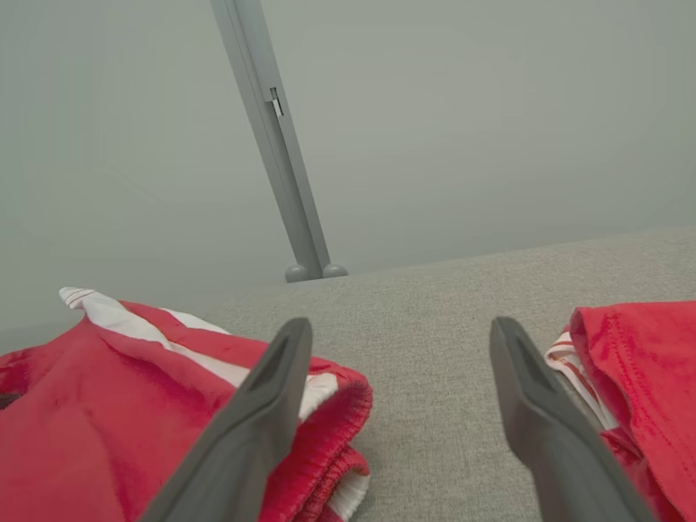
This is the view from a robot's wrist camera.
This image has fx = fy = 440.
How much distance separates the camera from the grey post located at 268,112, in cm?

Approx. 63.8 cm.

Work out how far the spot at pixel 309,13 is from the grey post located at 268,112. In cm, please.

Approx. 13.8 cm.

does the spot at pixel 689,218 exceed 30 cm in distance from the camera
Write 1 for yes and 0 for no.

1

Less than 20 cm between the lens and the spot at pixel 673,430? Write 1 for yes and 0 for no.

1

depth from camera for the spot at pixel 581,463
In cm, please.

Approx. 6.4 cm.

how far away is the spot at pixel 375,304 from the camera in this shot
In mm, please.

Approx. 333 mm.

